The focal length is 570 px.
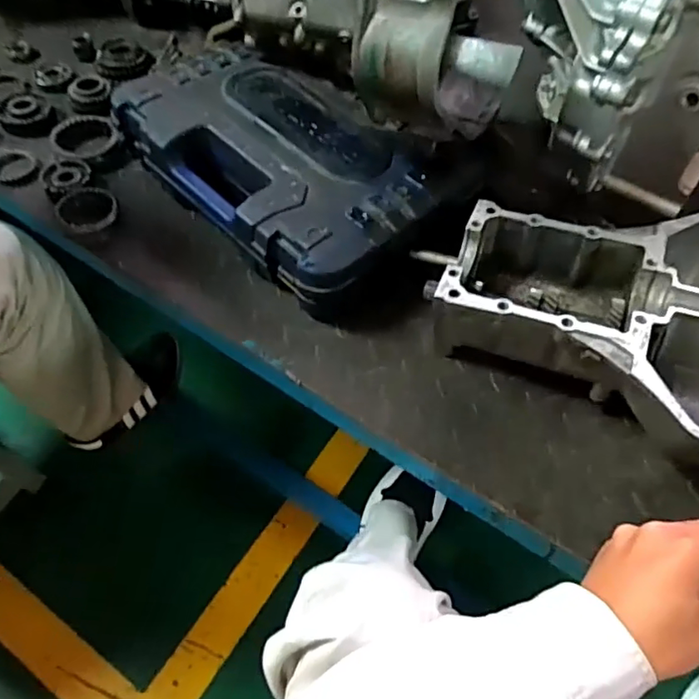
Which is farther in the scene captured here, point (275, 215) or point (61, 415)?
point (61, 415)

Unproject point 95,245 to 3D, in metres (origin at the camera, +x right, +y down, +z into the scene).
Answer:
(-0.277, -0.114, 0.624)

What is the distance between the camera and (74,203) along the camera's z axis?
64.2 cm

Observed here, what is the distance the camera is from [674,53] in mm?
504

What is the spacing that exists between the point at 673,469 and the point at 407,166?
39.7cm

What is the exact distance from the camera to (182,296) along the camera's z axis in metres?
0.606

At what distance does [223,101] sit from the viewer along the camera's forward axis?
0.645 meters

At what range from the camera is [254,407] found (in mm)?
1093

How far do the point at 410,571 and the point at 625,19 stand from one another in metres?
0.479

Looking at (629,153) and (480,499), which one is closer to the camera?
(480,499)

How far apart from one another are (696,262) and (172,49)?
74.1cm

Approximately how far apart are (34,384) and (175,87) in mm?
435

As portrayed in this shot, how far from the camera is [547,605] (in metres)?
0.373

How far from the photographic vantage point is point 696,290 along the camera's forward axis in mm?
478

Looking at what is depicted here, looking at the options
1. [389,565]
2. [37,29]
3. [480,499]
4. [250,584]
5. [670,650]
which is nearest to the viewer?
[670,650]

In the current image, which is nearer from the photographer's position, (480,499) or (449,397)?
(480,499)

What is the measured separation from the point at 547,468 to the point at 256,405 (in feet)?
2.222

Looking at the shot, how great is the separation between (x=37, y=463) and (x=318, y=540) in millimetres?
552

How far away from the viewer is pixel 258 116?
0.637 meters

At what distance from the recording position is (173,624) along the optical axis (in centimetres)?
102.3

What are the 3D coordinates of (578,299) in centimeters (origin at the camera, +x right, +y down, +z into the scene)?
(23.2, -5.1, 57.8)

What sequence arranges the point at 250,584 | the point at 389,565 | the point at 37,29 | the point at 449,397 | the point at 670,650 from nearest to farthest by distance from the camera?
the point at 670,650, the point at 389,565, the point at 449,397, the point at 37,29, the point at 250,584

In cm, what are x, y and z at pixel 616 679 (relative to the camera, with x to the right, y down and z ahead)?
(15.5, 19.2, 33.2)
